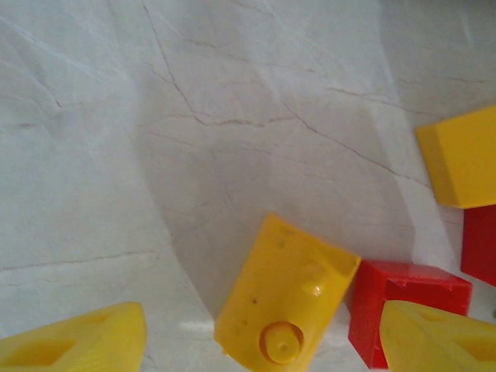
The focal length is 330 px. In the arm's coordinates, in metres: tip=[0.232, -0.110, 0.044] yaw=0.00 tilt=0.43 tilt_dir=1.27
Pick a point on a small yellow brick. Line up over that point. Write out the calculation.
Small yellow brick: at (285, 311)
Going straight down, the gripper lands at: (262, 317)
Gap right in the image ≈ 0.006 m
Gap up in the image ≈ 0.002 m
Image right, in the arm's axes = (cos(yaw), sin(yaw)) = (cos(0.00), sin(0.00)) = (1.000, 0.000)
Image up, in the arm's axes = (-sin(yaw), cos(yaw)) = (0.000, 1.000)
Move = gap right × image right + gap up × image up = 0.006 × (1.000, 0.000) + 0.002 × (0.000, 1.000) = (0.006, 0.002) m
New position = tip + move = (0.232, -0.110) + (0.006, 0.002) = (0.238, -0.108) m
Length of the move = √(0.006² + 0.002²) = 0.006 m
Lined up before the move (within 0.02 m)? 0.006 < 0.02, so yes
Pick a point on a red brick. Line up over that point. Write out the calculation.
Red brick: at (367, 312)
Going straight down, the gripper lands at: (262, 317)
Gap right in the image ≈ 0.038 m
Gap up in the image ≈ -0.006 m
Image right, in the arm's axes = (cos(yaw), sin(yaw)) = (cos(0.00), sin(0.00)) = (1.000, 0.000)
Image up, in the arm's axes = (-sin(yaw), cos(yaw)) = (0.000, 1.000)
Move = gap right × image right + gap up × image up = 0.038 × (1.000, 0.000) + (-0.006) × (0.000, 1.000) = (0.038, -0.006) m
New position = tip + move = (0.232, -0.110) + (0.038, -0.006) = (0.270, -0.116) m
Length of the move = √(0.038² + (-0.006)²) = 0.038 m
Lined up before the move (within 0.02 m)? 0.038 ≥ 0.02, so no
